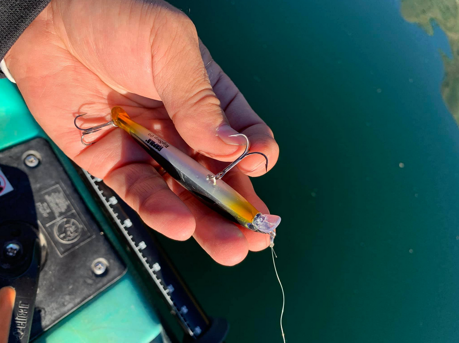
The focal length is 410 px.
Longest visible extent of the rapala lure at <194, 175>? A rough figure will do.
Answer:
~109 millimeters
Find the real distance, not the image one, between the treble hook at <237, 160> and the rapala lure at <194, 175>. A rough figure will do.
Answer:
~22 millimeters
